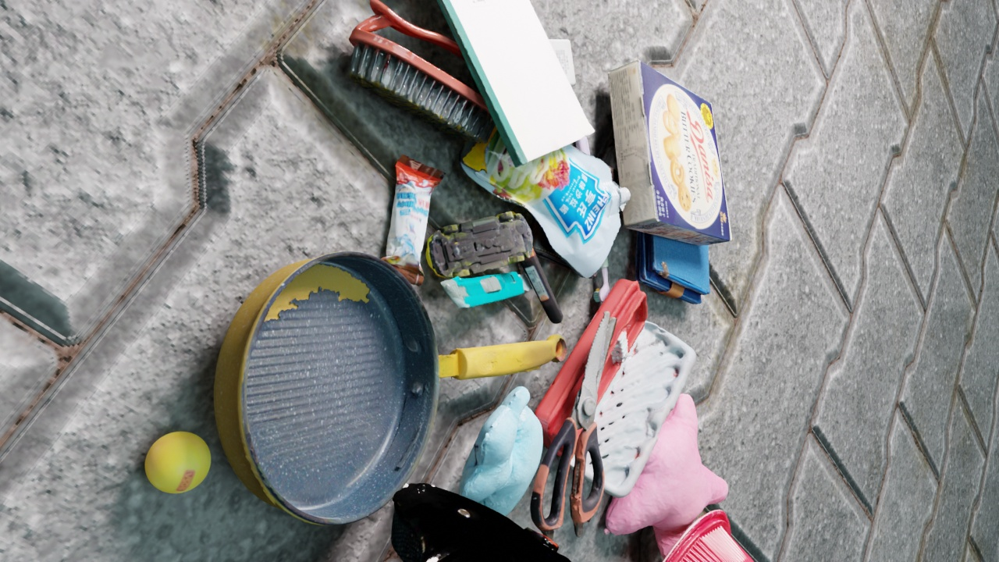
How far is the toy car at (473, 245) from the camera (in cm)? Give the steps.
Opposite edges: (425, 259), (532, 234)
Physical size ≈ 10.1 cm
Size in pixels = √((532 − 425)² + (259 − 234)²) = 110 px
Focal length ≈ 720 px
Depth = focal length × physical size ÷ size in pixels = 720 × 10.1 ÷ 110 = 66.1 cm
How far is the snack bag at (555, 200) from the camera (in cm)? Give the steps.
Opposite edges: (475, 143), (606, 259)
Physical size ≈ 17.2 cm
Size in pixels = √((606 − 475)² + (259 − 143)²) = 175 px
Depth = focal length × physical size ÷ size in pixels = 720 × 17.2 ÷ 175 = 70.8 cm
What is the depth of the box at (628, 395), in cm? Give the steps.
Opposite edges: (640, 286), (544, 442)
Physical size ≈ 19.7 cm
Size in pixels = √((640 − 544)² + (442 − 286)²) = 183 px
Depth = focal length × physical size ÷ size in pixels = 720 × 19.7 ÷ 183 = 77.5 cm
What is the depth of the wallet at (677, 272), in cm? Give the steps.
Opposite edges: (635, 268), (709, 268)
Physical size ≈ 9.0 cm
Size in pixels = 709 − 635 = 74 px
Depth = focal length × physical size ÷ size in pixels = 720 × 9.0 ÷ 74 = 87.6 cm
